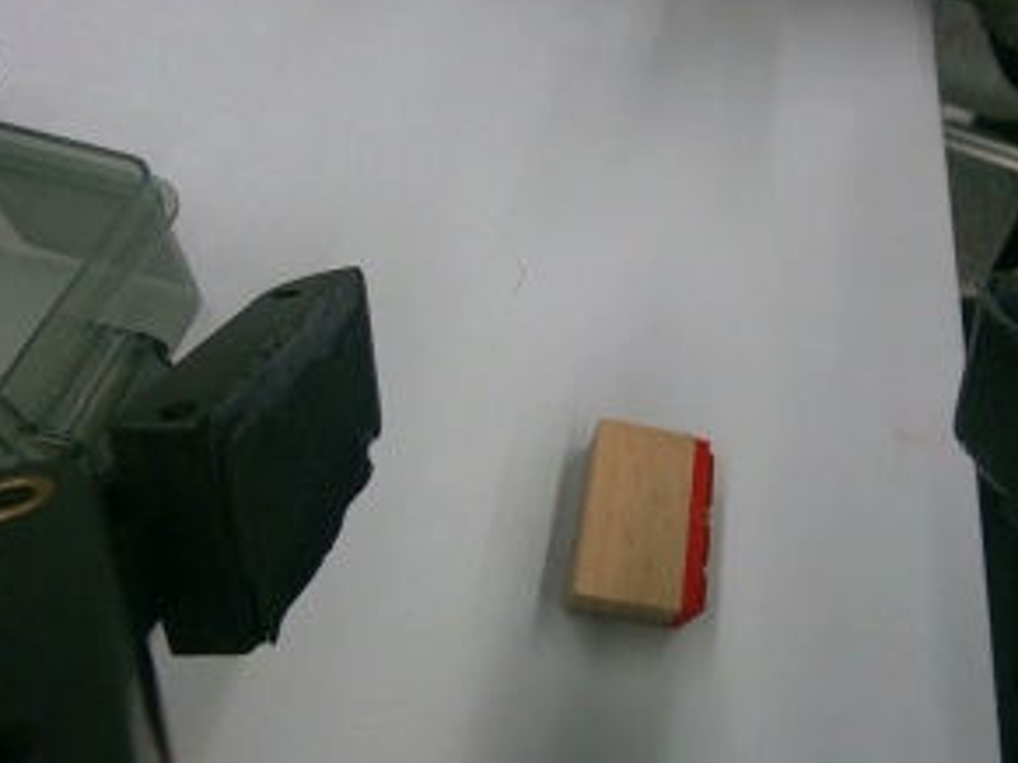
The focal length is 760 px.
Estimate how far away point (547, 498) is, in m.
0.159
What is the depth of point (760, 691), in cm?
14.7
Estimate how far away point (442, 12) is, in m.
0.227
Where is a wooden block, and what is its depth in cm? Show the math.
Pixel: (638, 523)
Edge pixels: (632, 617), (663, 430)
Apparent span = sqrt((663 - 632)^2 + (617 - 430)^2) = 190 px
Actual span ≈ 3.7 cm
Distance from the camera = focal length * actual span / apparent span = 760 * 3.7 / 190 = 14.8 cm
